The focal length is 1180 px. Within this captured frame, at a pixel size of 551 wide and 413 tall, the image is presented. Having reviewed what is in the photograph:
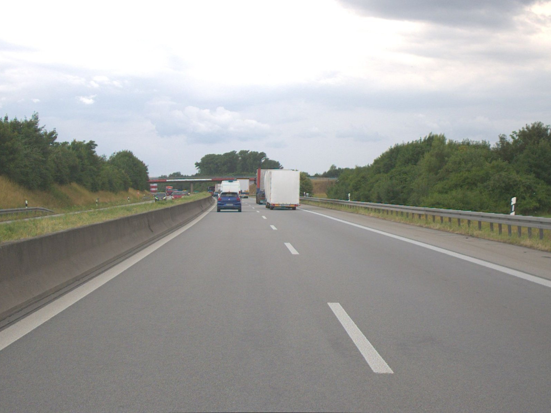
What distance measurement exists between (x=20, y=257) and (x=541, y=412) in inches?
339

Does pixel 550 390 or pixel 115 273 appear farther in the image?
pixel 115 273

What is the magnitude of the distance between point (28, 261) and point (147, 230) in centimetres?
1667

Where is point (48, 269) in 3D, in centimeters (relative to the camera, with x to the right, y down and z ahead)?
(-326, 91, 1689)

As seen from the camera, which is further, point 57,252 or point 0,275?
point 57,252

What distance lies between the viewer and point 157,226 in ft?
118

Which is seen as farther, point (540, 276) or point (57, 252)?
point (540, 276)

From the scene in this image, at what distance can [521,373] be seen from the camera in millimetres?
9831

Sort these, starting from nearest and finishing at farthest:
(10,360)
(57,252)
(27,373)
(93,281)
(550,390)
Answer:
(550,390), (27,373), (10,360), (57,252), (93,281)

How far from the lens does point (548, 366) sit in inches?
404

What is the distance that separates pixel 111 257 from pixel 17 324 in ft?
33.2

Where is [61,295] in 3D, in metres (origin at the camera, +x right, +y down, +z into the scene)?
(-3.01, 1.24, 16.53)

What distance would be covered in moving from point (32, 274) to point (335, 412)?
8.65 meters

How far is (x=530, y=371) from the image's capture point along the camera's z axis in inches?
393

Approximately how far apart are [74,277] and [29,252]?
2549mm

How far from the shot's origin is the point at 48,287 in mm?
16259

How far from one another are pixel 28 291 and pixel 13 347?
3.91 m

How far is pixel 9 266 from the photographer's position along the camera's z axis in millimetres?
14455

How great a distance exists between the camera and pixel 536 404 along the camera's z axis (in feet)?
27.7

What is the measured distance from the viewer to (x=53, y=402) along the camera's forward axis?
8.46m

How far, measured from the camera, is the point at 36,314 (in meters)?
14.2

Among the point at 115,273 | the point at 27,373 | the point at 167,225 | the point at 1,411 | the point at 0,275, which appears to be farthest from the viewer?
the point at 167,225

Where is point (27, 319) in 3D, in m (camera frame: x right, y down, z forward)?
(-2.89, 1.31, 13.70)
